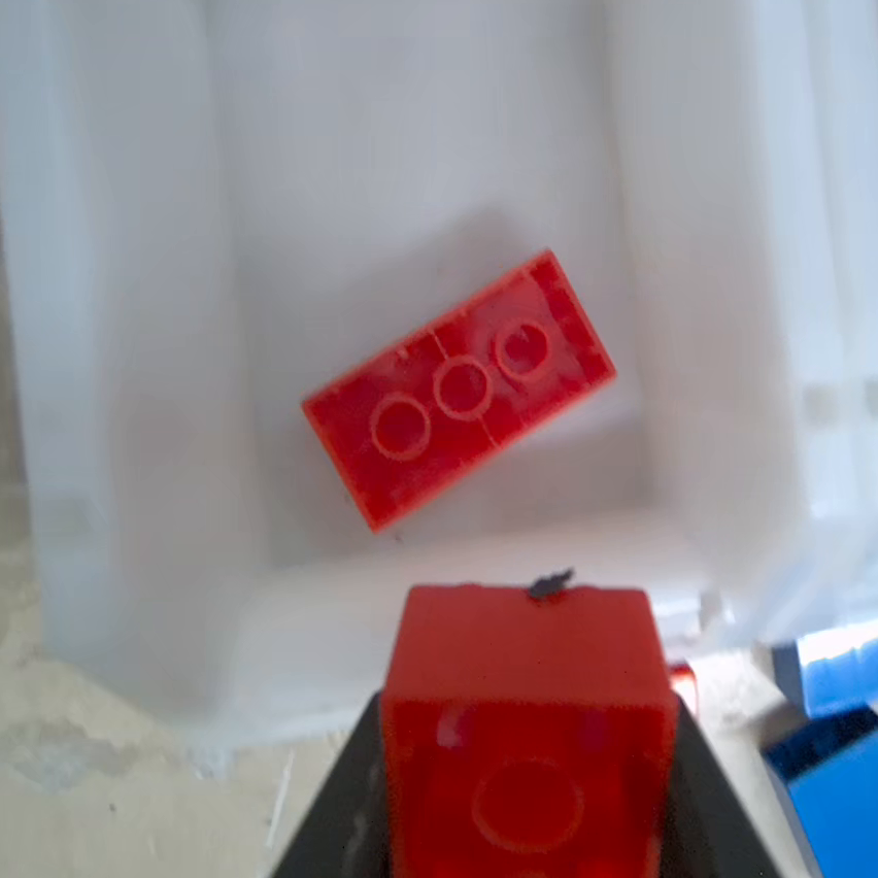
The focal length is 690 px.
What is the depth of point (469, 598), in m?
0.09
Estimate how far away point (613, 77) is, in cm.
17.8
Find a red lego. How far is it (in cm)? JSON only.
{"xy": [469, 381], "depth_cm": 15.6}
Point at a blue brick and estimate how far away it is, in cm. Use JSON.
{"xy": [847, 789], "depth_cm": 17.9}
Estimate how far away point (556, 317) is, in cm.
15.9
